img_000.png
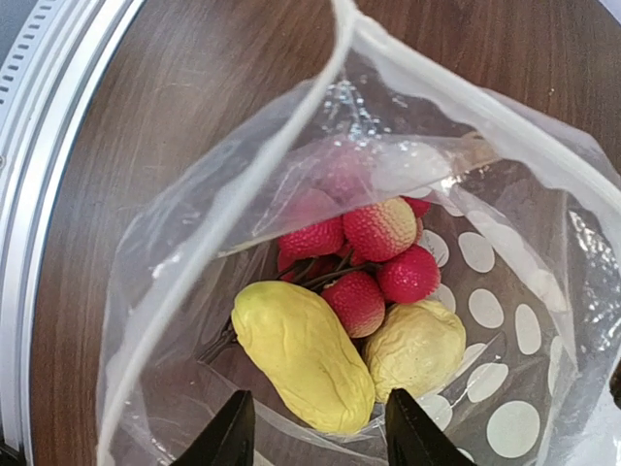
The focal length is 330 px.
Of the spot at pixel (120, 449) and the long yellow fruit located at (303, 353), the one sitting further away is the spot at pixel (120, 449).
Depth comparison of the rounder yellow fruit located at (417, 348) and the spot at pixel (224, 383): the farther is the spot at pixel (224, 383).
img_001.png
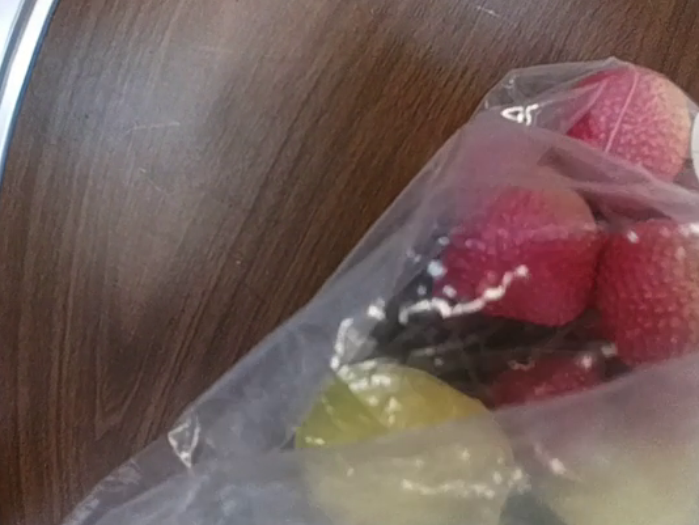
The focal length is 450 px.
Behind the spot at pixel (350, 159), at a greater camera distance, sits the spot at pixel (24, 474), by 0.057 m.
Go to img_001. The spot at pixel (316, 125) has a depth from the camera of 0.151 m.
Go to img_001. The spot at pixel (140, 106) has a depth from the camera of 0.149 m.
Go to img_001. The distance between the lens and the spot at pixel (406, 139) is 0.152 m.
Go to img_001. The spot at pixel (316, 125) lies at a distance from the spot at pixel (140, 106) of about 0.068 m.
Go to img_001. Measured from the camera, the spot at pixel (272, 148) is 0.154 m away.
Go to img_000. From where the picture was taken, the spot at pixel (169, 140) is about 0.223 m away.
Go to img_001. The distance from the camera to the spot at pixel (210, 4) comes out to 0.138 m.
